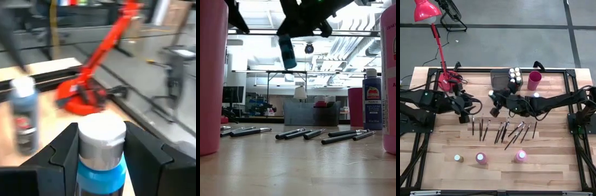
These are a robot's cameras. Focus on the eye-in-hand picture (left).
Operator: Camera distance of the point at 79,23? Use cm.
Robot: 382.7cm
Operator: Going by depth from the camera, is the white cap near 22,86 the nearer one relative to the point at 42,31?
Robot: yep
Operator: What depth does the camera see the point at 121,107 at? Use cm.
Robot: 52.1cm
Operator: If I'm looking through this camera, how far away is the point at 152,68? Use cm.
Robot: 280.2cm
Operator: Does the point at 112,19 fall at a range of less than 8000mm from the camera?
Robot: yep
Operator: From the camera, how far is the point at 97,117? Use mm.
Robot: 105mm
